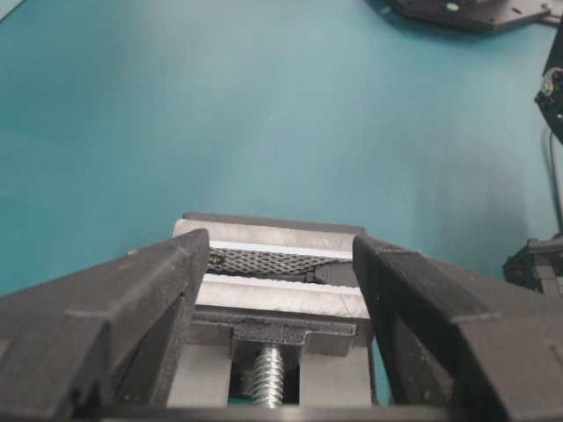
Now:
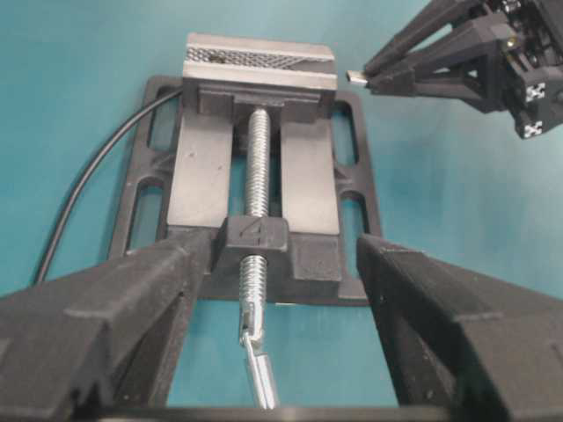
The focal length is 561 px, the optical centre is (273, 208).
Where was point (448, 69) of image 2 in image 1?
hidden
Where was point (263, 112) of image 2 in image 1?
[275, 352]
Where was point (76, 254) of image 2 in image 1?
out of view
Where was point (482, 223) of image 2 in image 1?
out of view
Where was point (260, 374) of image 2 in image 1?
out of view
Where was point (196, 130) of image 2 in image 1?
[180, 376]
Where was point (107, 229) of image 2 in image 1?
out of view
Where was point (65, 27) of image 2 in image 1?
[31, 174]
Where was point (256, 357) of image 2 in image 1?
out of view
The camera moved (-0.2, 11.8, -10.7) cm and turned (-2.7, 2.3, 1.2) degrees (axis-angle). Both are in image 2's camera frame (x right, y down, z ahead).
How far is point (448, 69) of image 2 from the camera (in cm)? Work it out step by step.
In image 1: hidden, so can't triangulate
Depth by eye ≈ 35.1 cm
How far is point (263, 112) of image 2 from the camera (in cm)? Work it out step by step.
In image 1: (275, 352)
Lens distortion: small
With the camera's turn undone = (275, 352) rotated by (2.7, -2.3, -1.2) degrees = (255, 324)
Disparity in y = 324 - 112 = 212 px
Pixels from centre = 324 - 208 = 116 px
Depth = (focal length × move down - pixels from centre × move ahead) / disparity = (561 × 11.8 - 116 × (-10.7)) / 212 = (6619.8 - (-1241.2)) / 212 = 7861 / 212 = 37.1 cm
